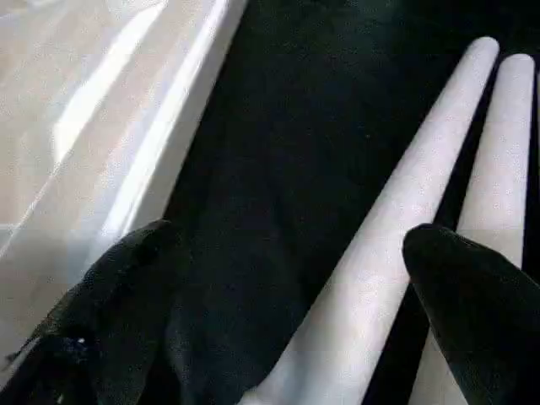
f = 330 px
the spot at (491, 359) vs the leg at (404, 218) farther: leg at (404, 218)
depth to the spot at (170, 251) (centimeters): 8.6
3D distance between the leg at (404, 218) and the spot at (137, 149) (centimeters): 16.3
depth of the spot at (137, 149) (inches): 8.2
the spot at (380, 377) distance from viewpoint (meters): 0.167
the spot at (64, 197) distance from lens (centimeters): 18.8
